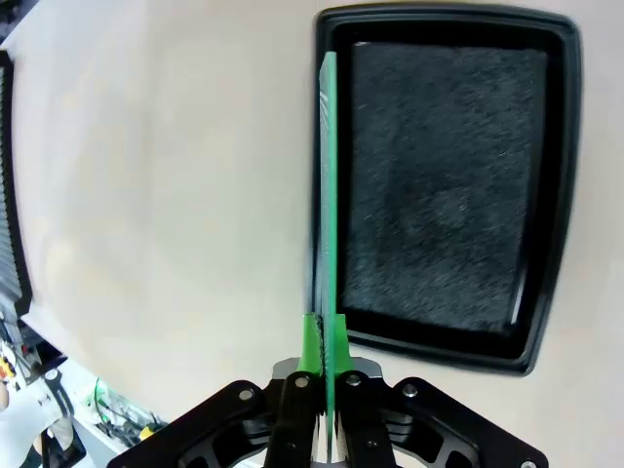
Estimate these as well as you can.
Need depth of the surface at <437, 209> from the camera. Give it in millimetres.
183 millimetres.
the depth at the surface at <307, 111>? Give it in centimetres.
21.1 centimetres.
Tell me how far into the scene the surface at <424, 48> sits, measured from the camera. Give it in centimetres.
16.3 centimetres.
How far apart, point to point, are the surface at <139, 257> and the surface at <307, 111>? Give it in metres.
0.219 metres.
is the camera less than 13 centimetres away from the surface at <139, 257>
Nope.
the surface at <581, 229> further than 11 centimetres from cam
Yep.
